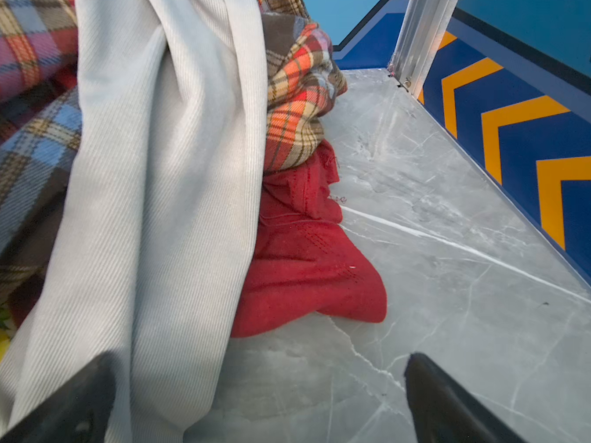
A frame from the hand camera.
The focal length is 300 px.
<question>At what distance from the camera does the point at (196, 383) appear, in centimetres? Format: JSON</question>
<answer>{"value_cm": 11.5}</answer>
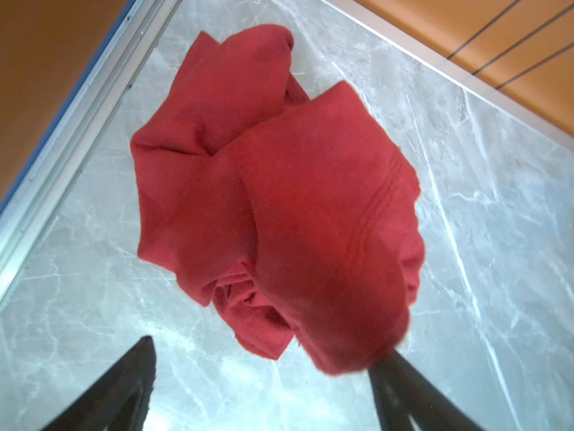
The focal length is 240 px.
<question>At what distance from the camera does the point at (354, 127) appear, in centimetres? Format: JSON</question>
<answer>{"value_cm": 11.6}</answer>
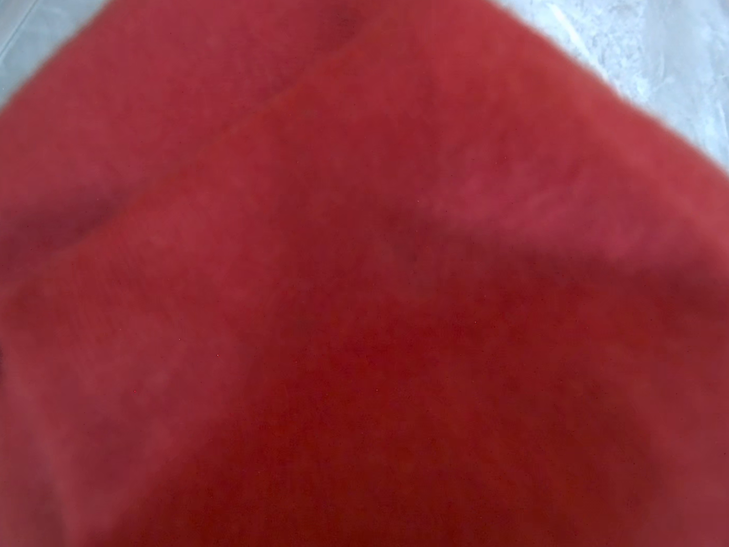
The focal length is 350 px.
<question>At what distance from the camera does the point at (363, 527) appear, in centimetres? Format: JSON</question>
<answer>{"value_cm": 7.1}</answer>
